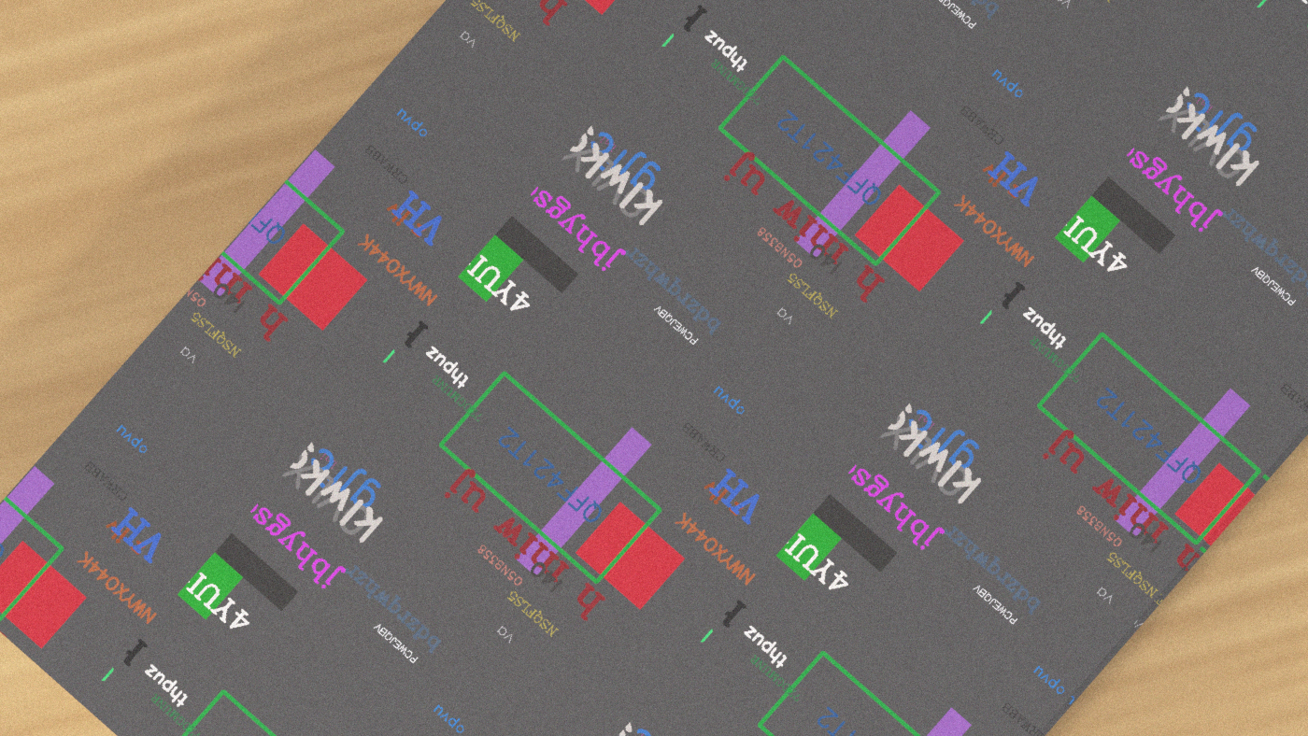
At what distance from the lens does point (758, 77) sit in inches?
29.46

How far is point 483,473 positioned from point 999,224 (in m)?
0.084

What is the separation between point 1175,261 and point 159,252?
154mm

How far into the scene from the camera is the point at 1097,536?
74.3 centimetres

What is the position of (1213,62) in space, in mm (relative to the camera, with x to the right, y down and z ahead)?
(82, -45, 747)

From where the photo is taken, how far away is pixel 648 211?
2.451ft

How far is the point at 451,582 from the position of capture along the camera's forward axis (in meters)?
0.744

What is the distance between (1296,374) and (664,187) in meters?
0.097

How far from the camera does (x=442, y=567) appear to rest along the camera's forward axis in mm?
744

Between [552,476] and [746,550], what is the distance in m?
0.030

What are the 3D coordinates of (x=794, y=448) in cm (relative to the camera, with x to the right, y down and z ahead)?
(2.1, 1.2, 74.4)

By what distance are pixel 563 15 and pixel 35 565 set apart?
0.112 metres

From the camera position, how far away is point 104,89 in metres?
0.772

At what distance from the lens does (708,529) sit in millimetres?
744

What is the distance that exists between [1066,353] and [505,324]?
3.25 inches

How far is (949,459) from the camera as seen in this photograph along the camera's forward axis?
0.744 meters

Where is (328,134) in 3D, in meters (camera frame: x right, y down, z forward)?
(-0.048, -0.035, 0.748)

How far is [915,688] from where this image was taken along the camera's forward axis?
74.2 centimetres
